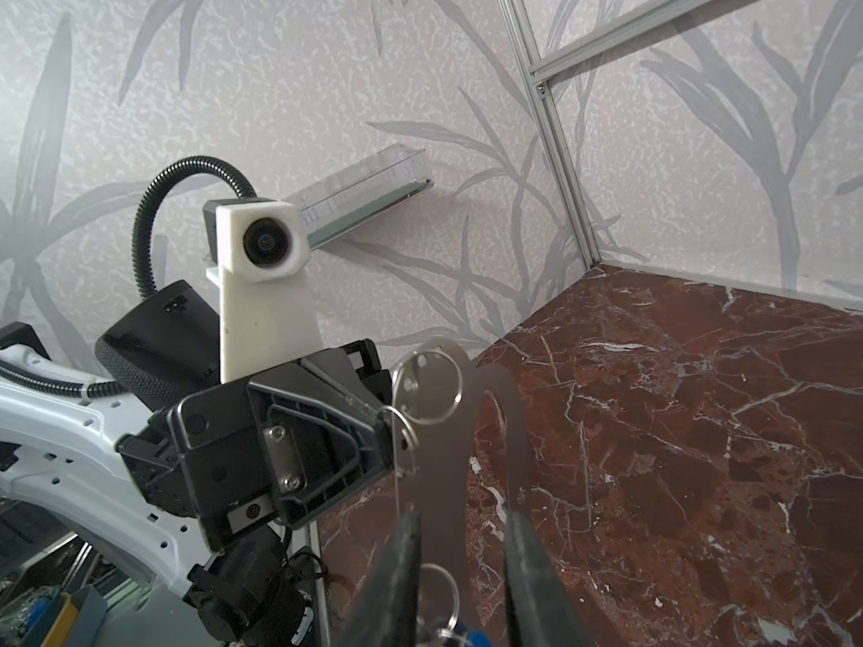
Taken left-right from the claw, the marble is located 320 mm right.
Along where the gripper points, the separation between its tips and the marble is 217 mm.
